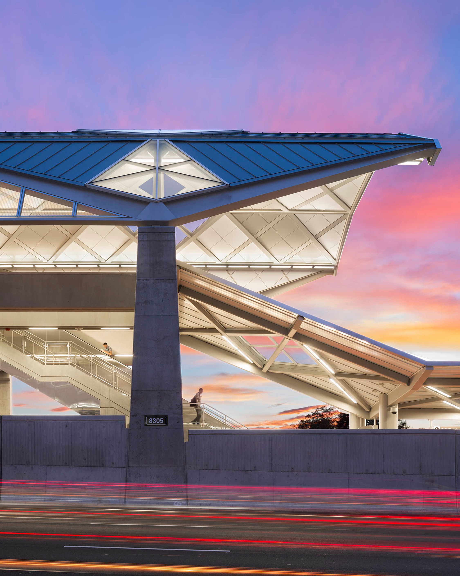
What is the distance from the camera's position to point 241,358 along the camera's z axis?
34594mm

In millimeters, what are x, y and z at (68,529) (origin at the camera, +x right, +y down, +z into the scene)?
(-3342, 4986, 10812)

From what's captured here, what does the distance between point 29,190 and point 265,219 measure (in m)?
16.9

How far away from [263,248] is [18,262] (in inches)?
648

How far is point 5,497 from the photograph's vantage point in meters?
16.0

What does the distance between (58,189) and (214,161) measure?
6180 mm

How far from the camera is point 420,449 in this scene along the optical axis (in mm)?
15102

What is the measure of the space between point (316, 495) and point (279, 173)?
11520mm

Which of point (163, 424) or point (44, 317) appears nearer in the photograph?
point (163, 424)

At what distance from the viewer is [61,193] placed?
771 inches

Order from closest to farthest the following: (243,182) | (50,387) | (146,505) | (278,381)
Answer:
(146,505), (243,182), (50,387), (278,381)

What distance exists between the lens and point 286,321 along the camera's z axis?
78.7 feet

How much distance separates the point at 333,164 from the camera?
67.7 feet

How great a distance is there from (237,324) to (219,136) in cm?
1016

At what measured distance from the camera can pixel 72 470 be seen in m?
16.3

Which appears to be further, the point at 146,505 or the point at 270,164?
the point at 270,164

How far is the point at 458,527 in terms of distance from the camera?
11977 millimetres

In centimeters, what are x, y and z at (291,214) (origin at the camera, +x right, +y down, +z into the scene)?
(387, -463, 3284)

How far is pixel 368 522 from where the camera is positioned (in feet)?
41.4

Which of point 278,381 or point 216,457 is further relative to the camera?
point 278,381

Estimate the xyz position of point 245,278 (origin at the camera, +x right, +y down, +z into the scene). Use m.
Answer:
(1.06, -0.67, 36.44)

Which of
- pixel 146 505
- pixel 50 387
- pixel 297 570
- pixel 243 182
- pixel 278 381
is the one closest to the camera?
pixel 297 570

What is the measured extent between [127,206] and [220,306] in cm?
820
